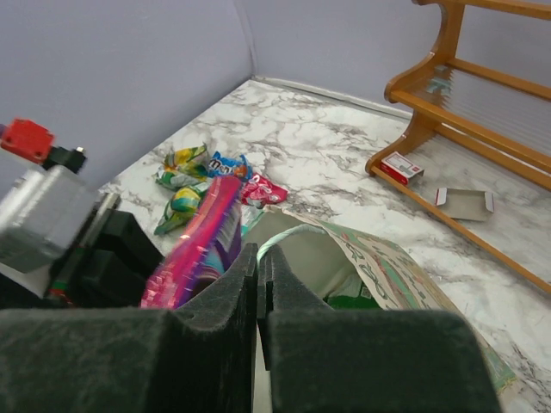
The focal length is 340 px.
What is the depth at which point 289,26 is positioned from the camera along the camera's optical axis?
0.817 m

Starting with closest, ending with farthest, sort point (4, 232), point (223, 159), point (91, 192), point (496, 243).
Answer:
1. point (4, 232)
2. point (91, 192)
3. point (496, 243)
4. point (223, 159)

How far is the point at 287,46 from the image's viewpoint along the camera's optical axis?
0.866m

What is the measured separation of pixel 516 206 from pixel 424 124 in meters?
0.211

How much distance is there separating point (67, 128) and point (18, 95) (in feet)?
0.333

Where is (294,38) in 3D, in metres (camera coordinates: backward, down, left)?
(-0.833, -0.420, -0.044)

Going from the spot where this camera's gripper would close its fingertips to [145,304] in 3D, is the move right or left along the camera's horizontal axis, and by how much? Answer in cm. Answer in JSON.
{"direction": "left", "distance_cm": 5.1}

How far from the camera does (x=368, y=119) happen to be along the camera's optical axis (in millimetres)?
752

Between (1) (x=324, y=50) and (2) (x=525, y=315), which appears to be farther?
(1) (x=324, y=50)

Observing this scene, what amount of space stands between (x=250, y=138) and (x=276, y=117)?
0.298 ft

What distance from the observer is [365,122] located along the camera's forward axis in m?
0.745

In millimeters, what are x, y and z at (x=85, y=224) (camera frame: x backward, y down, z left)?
(-206, 10, 117)

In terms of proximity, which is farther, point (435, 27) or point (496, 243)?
point (435, 27)

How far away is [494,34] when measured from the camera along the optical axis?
0.543 m

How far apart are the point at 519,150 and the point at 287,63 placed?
2.144ft

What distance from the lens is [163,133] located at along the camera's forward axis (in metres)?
0.878

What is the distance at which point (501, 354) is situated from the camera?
403 mm

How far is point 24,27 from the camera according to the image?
0.597 meters

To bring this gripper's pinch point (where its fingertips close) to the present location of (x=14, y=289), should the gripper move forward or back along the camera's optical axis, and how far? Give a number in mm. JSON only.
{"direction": "forward", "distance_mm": 57}

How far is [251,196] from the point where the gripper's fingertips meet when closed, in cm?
46.5

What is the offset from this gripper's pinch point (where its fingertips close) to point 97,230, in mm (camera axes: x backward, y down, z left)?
(-56, -5, 102)

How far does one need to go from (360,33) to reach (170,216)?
21.07 inches

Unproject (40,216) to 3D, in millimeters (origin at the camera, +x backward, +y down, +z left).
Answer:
(-146, 4, 103)

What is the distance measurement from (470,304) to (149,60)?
798 millimetres

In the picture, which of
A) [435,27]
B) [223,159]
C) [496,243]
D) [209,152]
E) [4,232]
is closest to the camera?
[4,232]

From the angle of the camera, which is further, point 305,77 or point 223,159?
point 305,77

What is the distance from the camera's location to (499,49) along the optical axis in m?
0.550
